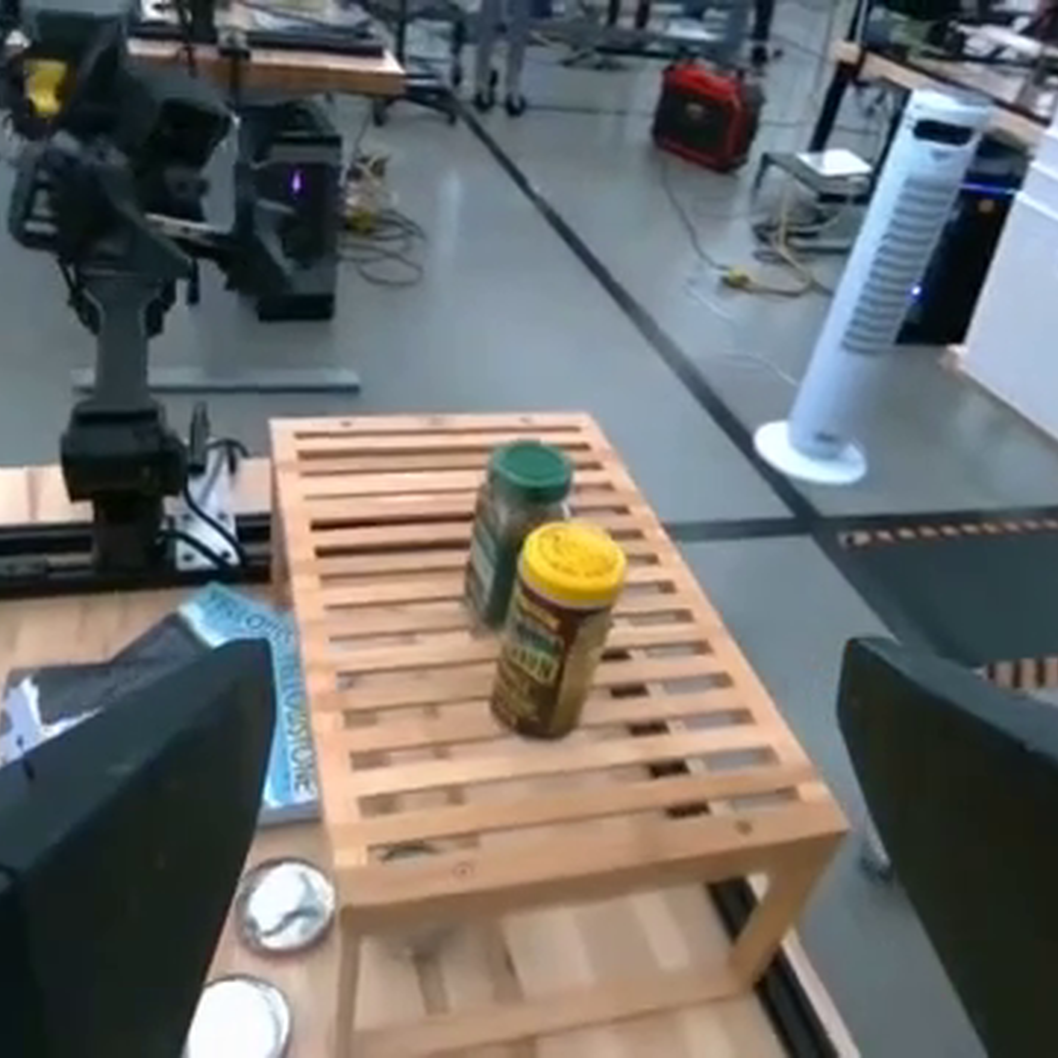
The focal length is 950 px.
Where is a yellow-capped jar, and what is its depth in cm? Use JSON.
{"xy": [571, 562], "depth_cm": 43.8}
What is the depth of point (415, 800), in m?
0.455
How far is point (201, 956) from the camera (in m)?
0.089
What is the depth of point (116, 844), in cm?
6.9
